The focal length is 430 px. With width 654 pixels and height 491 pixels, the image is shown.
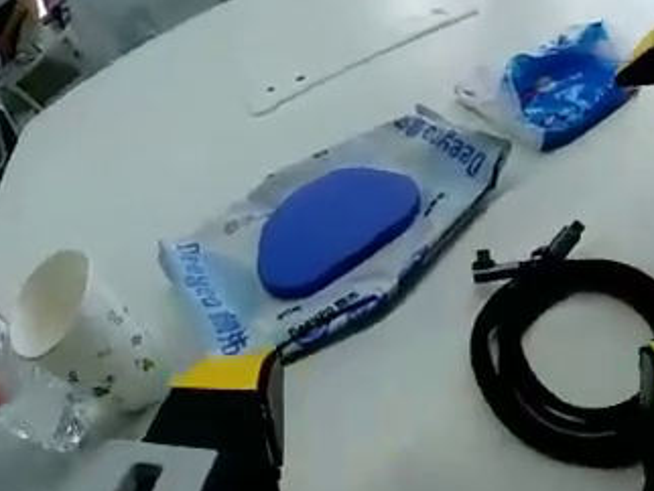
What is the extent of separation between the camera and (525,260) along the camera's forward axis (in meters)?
0.196

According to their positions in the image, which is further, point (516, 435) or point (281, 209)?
point (281, 209)

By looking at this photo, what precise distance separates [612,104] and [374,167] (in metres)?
0.188

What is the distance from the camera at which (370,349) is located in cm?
21.3

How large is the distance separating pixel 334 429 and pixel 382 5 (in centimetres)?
54.2

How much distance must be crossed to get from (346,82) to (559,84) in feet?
0.677

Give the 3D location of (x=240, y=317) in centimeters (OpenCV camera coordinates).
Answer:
(-5.1, 4.2, 24.2)

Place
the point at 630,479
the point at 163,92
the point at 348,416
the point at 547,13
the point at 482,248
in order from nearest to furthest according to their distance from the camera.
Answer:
the point at 630,479
the point at 348,416
the point at 482,248
the point at 547,13
the point at 163,92

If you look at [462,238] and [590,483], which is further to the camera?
[462,238]

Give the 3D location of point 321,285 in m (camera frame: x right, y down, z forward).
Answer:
(-0.003, 0.022, 0.241)

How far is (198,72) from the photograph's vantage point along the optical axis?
554 mm

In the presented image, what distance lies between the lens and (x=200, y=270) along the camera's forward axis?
26.2 centimetres

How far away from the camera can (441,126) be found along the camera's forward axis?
27.7cm

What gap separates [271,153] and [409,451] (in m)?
0.260

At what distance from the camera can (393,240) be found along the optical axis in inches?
9.80

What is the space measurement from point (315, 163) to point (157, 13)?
984mm

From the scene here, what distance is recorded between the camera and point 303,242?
0.260m

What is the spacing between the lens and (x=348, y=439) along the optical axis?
187 millimetres

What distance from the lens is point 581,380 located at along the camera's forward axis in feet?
0.533

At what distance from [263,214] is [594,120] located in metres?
0.245

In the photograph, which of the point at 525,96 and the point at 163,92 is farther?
the point at 163,92

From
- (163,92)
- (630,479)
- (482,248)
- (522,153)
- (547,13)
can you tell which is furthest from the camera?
(163,92)

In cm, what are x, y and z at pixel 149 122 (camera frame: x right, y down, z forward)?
(-23.0, -13.9, 49.2)
